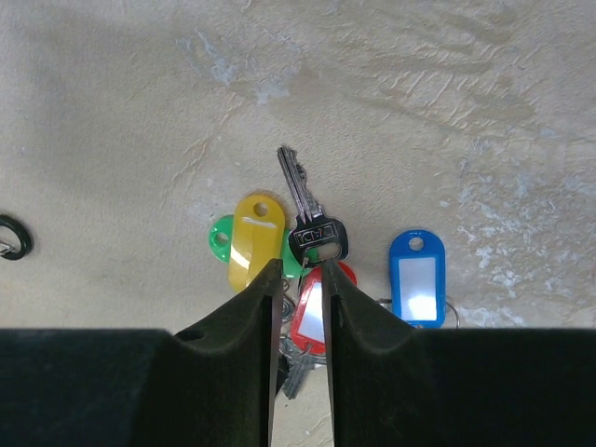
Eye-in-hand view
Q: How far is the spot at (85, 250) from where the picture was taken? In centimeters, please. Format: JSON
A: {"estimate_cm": 18.3}
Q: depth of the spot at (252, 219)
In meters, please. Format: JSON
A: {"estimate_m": 0.154}
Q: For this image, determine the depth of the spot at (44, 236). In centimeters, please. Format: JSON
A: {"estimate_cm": 18.5}
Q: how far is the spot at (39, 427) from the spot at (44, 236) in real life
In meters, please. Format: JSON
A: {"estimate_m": 0.191}
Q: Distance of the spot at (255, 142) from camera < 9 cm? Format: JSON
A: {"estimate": false}
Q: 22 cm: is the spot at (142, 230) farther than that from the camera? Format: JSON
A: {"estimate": false}
